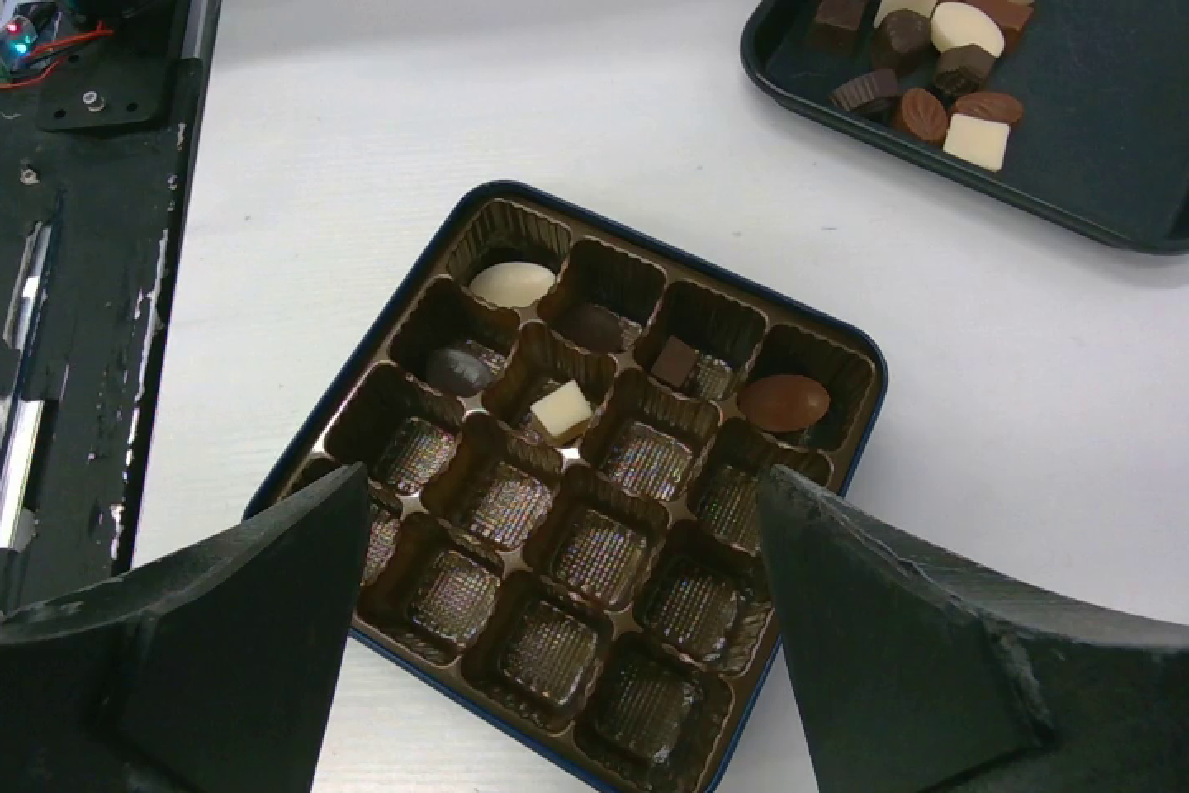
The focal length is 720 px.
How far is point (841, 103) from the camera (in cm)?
35.0
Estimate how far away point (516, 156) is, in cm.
37.2
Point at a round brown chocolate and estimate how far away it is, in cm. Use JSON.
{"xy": [783, 403], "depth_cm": 29.3}
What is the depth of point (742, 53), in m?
0.361
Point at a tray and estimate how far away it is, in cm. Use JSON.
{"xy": [1138, 81], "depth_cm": 36.6}
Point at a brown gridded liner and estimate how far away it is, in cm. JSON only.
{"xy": [506, 508], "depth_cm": 30.0}
